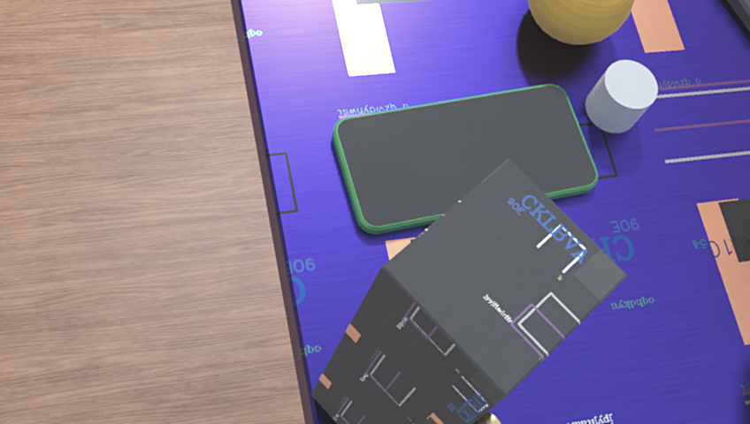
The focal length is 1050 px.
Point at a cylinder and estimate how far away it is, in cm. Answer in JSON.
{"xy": [621, 96], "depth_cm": 61.1}
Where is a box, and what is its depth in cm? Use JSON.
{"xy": [467, 309], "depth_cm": 36.9}
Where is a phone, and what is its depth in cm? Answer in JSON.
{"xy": [457, 153], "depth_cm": 60.0}
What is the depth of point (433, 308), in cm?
36.6
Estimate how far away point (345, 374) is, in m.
0.473
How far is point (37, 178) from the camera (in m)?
1.382
